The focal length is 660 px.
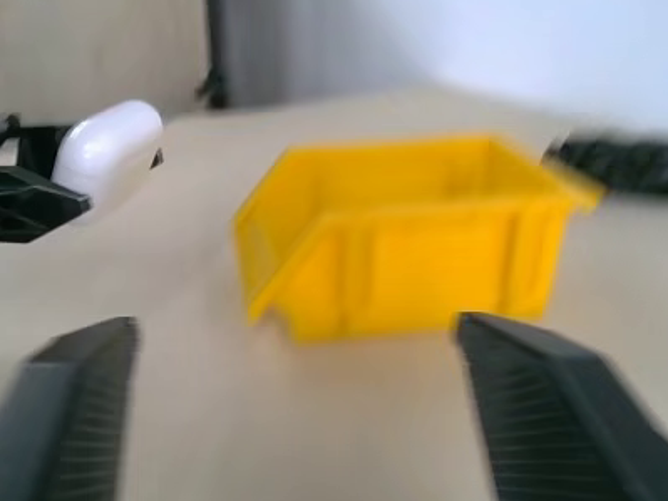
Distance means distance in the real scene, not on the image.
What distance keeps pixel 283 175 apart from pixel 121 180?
16.5cm

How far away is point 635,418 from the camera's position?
7.0cm

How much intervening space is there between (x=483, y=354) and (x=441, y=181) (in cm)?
39.1

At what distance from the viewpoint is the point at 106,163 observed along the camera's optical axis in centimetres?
26.6

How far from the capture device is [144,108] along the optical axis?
0.959 feet

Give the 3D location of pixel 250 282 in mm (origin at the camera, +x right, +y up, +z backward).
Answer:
(-48, -18, -371)

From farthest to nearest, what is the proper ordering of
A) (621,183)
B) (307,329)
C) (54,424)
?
1. (621,183)
2. (307,329)
3. (54,424)

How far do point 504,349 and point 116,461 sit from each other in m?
0.053

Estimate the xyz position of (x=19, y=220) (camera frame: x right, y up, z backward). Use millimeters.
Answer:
(-130, 13, -263)

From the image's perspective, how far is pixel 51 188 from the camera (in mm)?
257

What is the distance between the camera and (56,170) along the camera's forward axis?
267 millimetres

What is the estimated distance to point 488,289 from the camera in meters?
0.378

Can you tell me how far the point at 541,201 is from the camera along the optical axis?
34.8 centimetres

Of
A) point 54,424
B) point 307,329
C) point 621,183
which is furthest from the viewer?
point 621,183

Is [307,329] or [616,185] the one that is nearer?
[307,329]

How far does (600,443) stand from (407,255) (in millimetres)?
283

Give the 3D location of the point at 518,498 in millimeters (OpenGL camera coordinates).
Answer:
(23, -31, -82)

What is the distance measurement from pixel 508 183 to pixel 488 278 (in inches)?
3.77

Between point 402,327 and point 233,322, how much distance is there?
10.1cm

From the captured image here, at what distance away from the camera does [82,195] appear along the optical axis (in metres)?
0.262

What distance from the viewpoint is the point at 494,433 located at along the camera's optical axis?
92 mm
